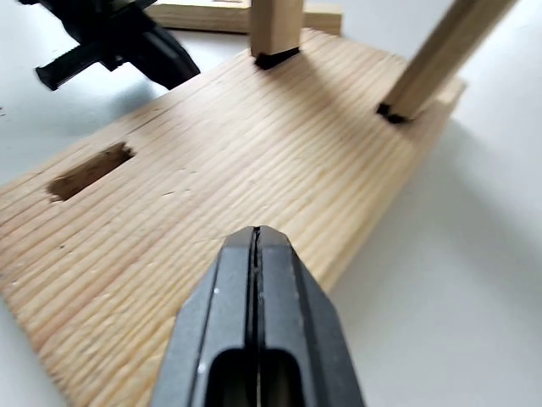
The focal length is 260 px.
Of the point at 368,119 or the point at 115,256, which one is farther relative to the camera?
the point at 368,119

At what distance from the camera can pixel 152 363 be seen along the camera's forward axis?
8.6cm

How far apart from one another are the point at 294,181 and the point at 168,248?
0.065m

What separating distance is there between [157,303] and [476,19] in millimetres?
173

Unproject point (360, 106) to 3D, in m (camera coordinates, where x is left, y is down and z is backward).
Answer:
(-0.059, -0.067, -0.156)

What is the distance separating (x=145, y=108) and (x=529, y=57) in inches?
12.97

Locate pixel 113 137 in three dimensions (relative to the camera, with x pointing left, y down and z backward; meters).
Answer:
(0.082, -0.044, -0.142)

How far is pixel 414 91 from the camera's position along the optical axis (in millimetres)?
136

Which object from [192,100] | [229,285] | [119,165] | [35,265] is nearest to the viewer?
[229,285]

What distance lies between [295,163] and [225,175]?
3.7 centimetres

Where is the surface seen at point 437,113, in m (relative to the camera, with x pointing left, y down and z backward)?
(-0.103, -0.062, -0.152)

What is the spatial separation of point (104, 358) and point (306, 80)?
18.1cm

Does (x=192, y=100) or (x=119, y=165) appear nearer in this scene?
(x=119, y=165)

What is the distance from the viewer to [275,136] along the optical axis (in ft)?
0.467

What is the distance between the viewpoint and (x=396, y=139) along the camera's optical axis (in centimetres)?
14.0

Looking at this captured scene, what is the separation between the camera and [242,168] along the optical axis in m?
0.130

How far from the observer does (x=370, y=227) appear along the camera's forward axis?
0.120 metres

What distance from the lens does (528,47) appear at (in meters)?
0.236

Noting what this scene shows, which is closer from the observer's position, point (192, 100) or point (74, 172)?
point (74, 172)

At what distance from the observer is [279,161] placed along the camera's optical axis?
13.3cm

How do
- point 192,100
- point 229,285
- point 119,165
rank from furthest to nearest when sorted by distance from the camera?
point 192,100
point 119,165
point 229,285

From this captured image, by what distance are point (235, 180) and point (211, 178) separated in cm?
1.2

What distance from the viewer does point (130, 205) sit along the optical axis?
11.8cm
